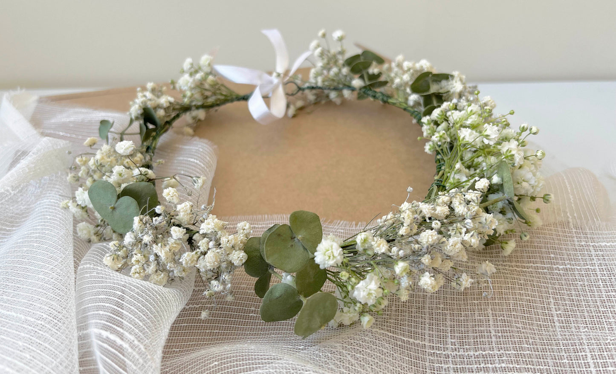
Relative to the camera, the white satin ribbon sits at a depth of 43.3 cm.
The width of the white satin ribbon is 5.9 cm.
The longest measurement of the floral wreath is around 23.3 cm.
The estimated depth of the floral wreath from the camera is 30.0 cm.
